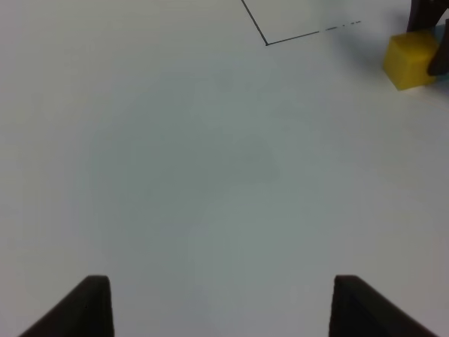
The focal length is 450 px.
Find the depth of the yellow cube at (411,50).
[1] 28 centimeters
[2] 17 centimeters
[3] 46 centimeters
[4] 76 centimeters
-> [3] 46 centimeters
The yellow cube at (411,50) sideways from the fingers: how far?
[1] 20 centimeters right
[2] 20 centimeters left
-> [1] 20 centimeters right
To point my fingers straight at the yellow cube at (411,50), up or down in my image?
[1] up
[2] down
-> [1] up
